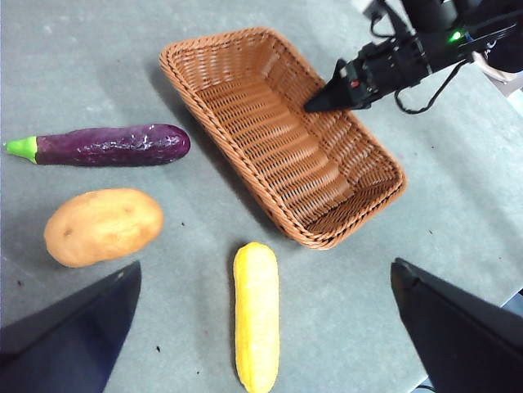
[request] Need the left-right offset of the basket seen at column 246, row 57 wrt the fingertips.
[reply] 30 mm left.
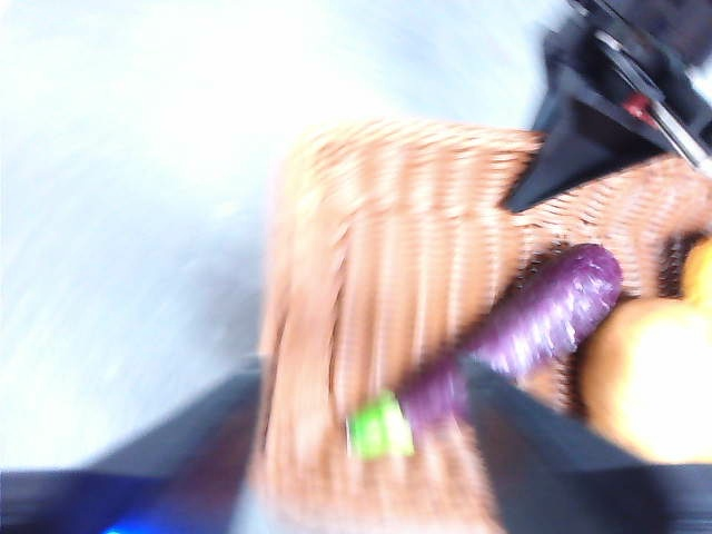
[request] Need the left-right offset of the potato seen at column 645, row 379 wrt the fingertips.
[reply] 149 mm right.
